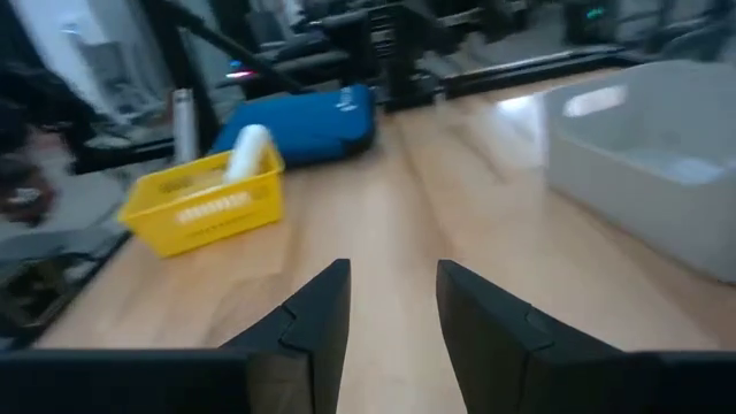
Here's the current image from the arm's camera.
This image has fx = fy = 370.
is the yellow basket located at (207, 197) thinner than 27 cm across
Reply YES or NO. YES
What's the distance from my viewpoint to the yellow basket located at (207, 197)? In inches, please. 13.7 in.
